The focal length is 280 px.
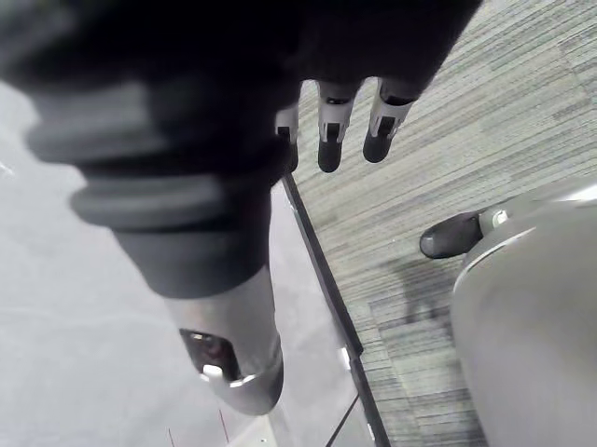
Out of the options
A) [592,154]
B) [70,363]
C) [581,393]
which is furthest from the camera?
[592,154]

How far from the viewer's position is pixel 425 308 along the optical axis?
592 millimetres

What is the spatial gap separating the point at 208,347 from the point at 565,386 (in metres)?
0.132

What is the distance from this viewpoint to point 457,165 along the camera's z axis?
1.922ft

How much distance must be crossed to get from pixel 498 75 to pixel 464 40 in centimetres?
11.2

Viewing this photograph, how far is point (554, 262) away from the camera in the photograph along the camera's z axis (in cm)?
12.8

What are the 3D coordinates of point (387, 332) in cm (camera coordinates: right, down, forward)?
(21.3, 22.4, 62.5)

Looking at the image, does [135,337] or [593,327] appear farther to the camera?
[135,337]

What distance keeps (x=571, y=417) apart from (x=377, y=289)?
0.555 m

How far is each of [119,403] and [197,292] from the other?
27.3 centimetres

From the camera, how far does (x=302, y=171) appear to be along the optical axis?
760mm

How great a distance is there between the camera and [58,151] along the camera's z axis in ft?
0.148

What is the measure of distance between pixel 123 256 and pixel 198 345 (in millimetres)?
295

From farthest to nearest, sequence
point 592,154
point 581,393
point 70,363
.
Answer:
point 592,154
point 70,363
point 581,393

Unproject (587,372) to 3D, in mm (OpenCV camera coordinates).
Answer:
(109, 52, 100)

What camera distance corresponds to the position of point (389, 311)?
62.6 cm

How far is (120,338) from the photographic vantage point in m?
0.277

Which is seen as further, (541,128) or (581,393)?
(541,128)

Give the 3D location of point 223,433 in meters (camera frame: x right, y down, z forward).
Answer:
(-0.080, 0.236, 0.327)

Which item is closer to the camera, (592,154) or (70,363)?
(70,363)

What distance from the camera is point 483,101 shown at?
1.881 feet

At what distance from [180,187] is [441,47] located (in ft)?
0.216

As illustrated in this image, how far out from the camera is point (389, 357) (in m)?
0.619
